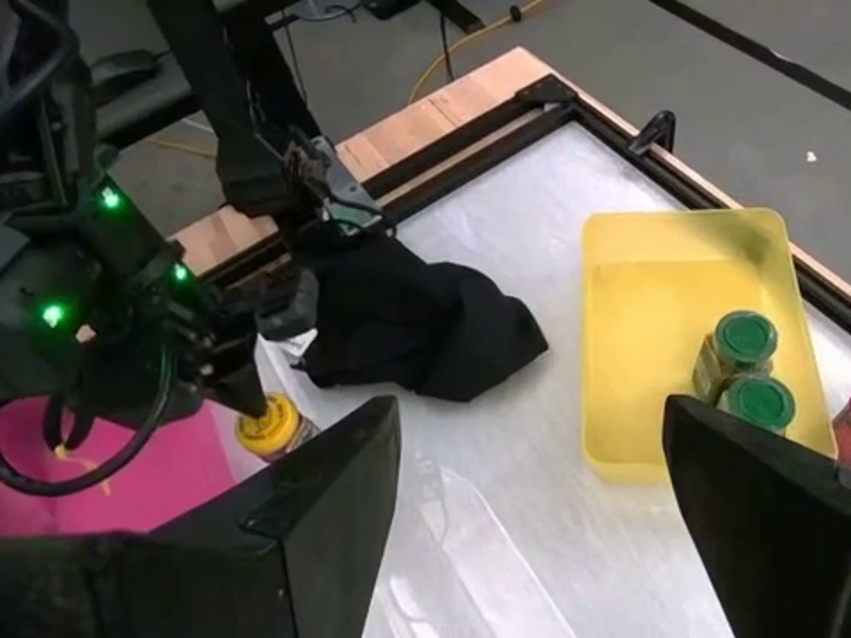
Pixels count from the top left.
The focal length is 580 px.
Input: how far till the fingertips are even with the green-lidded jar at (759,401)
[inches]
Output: Roughly 10.1in ahead of the tips.
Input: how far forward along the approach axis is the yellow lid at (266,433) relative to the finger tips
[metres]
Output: Looks like 0.290m.
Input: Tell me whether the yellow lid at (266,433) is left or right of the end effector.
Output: Should be left.
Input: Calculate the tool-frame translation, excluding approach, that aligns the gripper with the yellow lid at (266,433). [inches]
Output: Go 7.1in to the left and 7.2in down.
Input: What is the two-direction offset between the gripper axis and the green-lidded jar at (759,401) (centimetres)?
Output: You'd move 18.0cm to the right and 13.5cm down.
